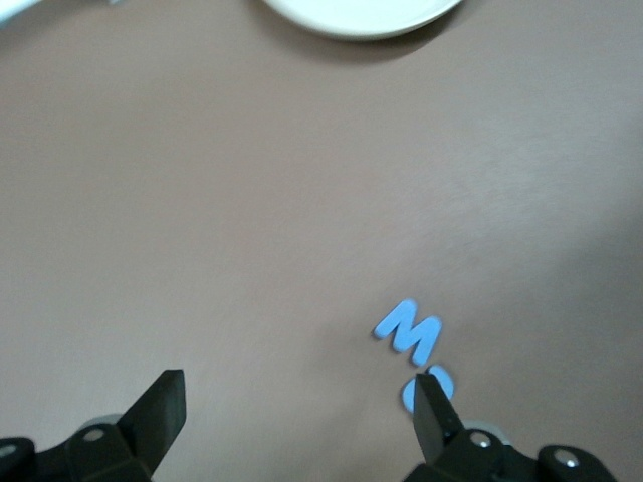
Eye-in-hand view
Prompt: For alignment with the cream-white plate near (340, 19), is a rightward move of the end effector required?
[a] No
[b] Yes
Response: [b]

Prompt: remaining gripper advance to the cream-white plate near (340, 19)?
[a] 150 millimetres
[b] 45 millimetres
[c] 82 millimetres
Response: [a]

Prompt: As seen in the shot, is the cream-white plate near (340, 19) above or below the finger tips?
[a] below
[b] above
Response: [b]

